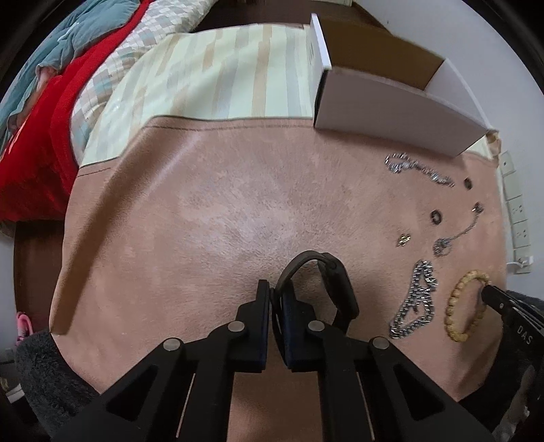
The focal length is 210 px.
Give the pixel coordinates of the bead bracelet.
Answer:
(468, 306)

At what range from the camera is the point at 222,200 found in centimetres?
15.8

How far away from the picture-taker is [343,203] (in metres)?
0.16

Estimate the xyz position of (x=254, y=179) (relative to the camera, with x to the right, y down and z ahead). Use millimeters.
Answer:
(-15, -41, 161)

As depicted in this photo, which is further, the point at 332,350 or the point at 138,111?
the point at 138,111

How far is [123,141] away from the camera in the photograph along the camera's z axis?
17.1 cm

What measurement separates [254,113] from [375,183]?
0.416ft

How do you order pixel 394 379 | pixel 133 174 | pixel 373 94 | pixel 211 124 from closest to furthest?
1. pixel 394 379
2. pixel 373 94
3. pixel 133 174
4. pixel 211 124

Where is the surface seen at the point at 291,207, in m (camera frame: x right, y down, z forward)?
(0.014, -0.017, 0.157)

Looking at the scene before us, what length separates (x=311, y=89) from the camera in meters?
0.17

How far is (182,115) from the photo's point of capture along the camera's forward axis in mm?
158

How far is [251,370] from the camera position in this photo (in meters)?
0.06

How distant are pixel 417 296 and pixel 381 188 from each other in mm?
99

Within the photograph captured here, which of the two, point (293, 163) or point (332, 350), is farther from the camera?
point (293, 163)

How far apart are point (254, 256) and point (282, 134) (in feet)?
0.35

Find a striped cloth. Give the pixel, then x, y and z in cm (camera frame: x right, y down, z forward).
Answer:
(218, 75), at (-5.6, -15.9, 16.4)

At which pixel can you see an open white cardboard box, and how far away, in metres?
(391, 105), 0.125 metres

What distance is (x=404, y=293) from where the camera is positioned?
143 millimetres

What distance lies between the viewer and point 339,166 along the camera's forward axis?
0.536 feet

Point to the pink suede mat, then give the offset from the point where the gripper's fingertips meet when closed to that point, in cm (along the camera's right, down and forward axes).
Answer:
[211,211], offset (-4.8, -5.0, 2.6)

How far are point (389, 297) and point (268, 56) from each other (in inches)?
10.98

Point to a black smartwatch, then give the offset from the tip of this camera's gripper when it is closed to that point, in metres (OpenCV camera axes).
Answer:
(335, 282), offset (0.033, -0.007, -0.026)
